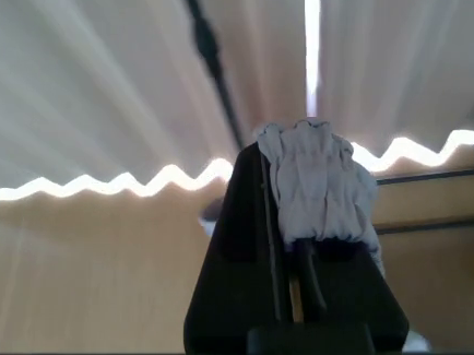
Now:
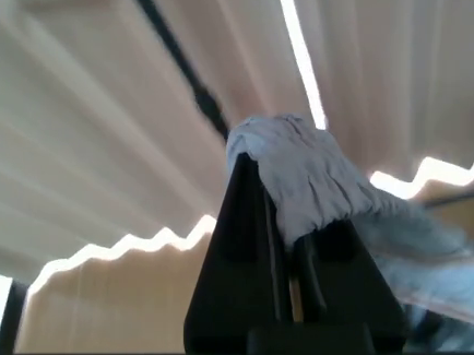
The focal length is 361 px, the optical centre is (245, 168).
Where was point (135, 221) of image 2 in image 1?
[94, 163]
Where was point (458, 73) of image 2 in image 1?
[460, 55]
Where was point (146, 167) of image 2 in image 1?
[115, 103]
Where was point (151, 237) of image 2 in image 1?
[109, 180]
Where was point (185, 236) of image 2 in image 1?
[145, 183]
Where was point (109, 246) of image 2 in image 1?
[62, 183]
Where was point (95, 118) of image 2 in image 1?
[62, 37]
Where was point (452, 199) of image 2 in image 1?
[415, 177]
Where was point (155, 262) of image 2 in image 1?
[111, 205]
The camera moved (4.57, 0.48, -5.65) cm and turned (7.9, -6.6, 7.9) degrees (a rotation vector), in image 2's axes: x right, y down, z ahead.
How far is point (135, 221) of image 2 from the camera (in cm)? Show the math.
Match in image 1: (94, 163)
Lens distortion: small
Without the rotation = (94, 163) rotated by (-7.9, 6.6, -7.9) degrees = (143, 230)
Shift in y = 230 - 221 = 9 px, too small to triangulate
Depth by eye: about 125.2 cm
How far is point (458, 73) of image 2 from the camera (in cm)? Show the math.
Match in image 1: (460, 55)
Lens distortion: small
Without the rotation = (460, 55) rotated by (-7.9, 6.6, -7.9) degrees = (495, 69)
Shift in x = 495 - 458 = 37 px
Pixels from centre = 495 - 245 = 250 px
Depth = (focal length * move right - pixels from centre * move ahead) / shift = (361 * 4.57 - 250 * (-5.65)) / 37 = (1649.77 - (-1412.5)) / 37 = 3062.27 / 37 = 82.8 cm
